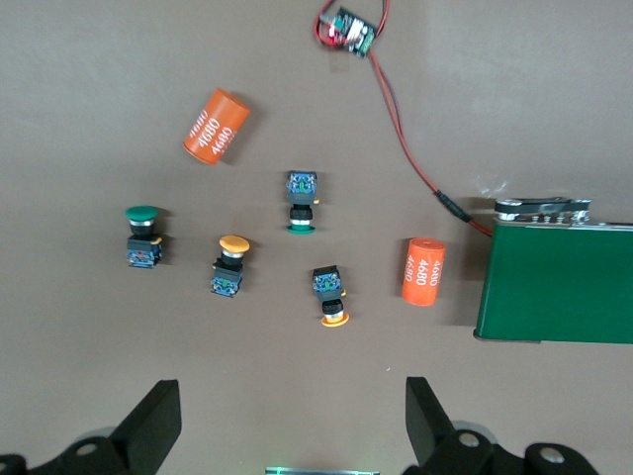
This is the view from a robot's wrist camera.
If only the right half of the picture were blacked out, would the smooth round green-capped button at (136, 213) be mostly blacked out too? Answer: No.
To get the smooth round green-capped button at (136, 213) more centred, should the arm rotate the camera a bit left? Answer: Yes.
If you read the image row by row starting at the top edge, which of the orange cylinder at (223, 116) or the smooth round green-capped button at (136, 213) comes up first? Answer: The orange cylinder.
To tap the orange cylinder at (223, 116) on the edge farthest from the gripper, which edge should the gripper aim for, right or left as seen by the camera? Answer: Left.
